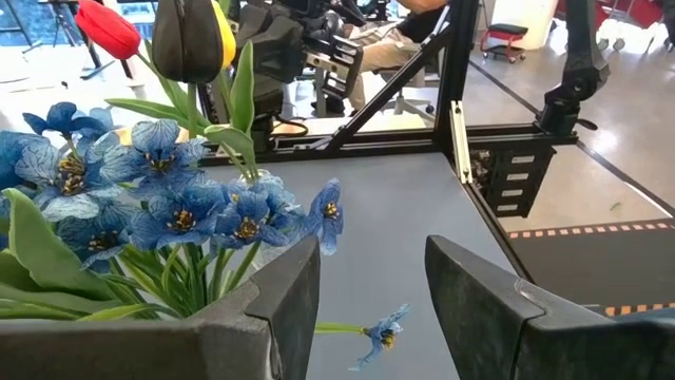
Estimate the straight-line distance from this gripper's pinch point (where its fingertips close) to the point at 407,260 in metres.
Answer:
0.362

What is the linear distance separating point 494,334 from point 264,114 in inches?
23.61

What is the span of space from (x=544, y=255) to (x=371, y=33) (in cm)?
157.0

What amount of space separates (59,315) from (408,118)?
0.717 meters

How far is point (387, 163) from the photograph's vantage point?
2.117 ft

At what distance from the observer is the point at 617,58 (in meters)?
3.810

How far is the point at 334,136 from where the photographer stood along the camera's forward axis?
644 mm

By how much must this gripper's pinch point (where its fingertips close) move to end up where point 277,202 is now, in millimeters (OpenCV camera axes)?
(-40, -15, 56)

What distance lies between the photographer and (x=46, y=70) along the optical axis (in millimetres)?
3492

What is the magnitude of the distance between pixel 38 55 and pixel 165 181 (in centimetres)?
503.9

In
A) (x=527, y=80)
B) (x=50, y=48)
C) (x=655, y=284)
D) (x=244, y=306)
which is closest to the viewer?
(x=244, y=306)

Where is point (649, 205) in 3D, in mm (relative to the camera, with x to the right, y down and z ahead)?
(1636, 64, 1792)

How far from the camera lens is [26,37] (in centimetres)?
351.4

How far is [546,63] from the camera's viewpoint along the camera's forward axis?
3739mm

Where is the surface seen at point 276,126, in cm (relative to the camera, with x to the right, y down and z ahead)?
(-13.3, -14.0, 71.2)

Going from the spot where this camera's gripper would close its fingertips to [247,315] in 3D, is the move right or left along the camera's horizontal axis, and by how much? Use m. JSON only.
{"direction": "left", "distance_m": 0.027}

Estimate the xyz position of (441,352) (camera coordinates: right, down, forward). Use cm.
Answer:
(10.5, 16.5, 35.4)

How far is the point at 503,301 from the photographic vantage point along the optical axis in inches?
2.53

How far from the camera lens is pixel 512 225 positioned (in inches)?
66.29

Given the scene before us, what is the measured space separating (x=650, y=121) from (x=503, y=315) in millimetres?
3439

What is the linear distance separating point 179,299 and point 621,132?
3140mm

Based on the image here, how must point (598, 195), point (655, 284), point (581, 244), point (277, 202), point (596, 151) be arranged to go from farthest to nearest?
point (596, 151) > point (598, 195) > point (581, 244) > point (655, 284) > point (277, 202)

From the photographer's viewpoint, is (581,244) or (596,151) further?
(596,151)

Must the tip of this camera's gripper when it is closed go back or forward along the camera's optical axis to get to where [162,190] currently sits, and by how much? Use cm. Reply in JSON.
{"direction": "forward", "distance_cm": 2.2}

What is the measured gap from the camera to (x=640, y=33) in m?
3.723

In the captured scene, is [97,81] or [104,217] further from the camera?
[97,81]
